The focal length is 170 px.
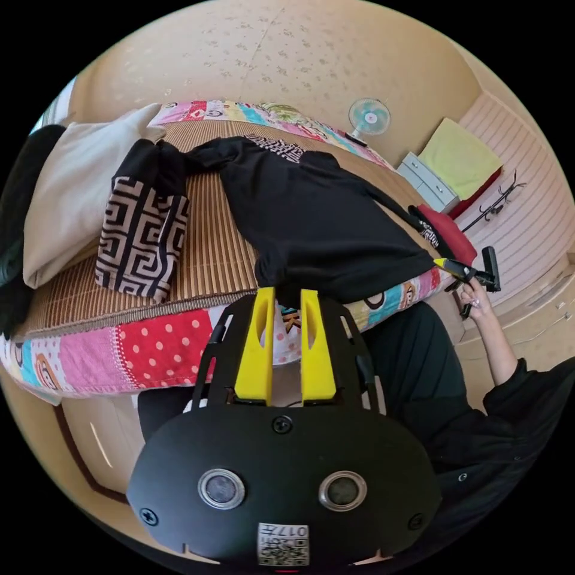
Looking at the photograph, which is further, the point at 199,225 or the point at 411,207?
the point at 411,207

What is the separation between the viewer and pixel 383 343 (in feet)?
1.505

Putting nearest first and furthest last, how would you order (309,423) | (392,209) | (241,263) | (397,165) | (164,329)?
(309,423) → (164,329) → (241,263) → (392,209) → (397,165)

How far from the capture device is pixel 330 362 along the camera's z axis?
73mm

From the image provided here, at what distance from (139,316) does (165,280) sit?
0.183 ft

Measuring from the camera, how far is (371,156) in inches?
39.51

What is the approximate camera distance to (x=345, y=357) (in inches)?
2.96

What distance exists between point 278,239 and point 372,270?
18.3 cm

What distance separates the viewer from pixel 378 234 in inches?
14.64

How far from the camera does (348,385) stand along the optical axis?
6.3 centimetres

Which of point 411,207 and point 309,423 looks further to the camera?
point 411,207

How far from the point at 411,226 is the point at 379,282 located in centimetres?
51.4

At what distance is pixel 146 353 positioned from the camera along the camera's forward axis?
147 millimetres

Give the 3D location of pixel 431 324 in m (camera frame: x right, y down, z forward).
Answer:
(0.417, 0.091, 0.393)

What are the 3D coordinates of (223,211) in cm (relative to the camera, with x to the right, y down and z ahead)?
(-11.7, -14.1, 26.0)

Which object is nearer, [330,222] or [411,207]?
[330,222]

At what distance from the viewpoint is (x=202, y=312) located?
18.4cm

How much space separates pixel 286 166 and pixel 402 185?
101.4 cm

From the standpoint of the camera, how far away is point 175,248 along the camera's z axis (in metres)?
0.181

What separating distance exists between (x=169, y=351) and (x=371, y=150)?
6.472 feet

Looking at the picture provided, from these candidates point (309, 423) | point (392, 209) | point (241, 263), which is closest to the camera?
point (309, 423)

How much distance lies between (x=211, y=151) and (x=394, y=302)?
0.564 metres

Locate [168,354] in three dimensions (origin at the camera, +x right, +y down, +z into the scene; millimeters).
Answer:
(-141, 71, 158)
